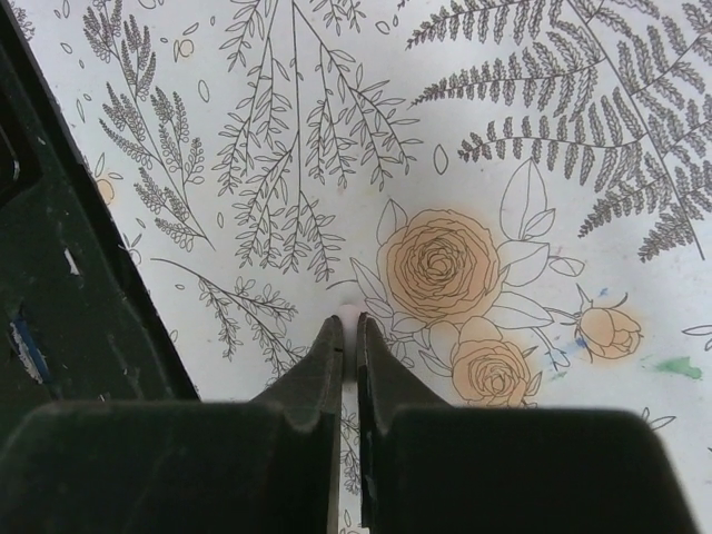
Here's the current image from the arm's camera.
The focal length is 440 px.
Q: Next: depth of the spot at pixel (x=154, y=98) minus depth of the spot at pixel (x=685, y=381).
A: It's 2.9 centimeters deeper.
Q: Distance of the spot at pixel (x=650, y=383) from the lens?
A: Looks like 13.8 centimeters.
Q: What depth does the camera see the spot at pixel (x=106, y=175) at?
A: Its depth is about 17.6 centimeters.
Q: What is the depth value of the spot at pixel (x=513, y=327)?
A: Roughly 14.6 centimeters from the viewpoint.
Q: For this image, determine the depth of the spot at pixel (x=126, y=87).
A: It's 16.7 centimeters away.
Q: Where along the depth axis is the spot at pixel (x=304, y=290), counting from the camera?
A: Maybe 16.3 centimeters.
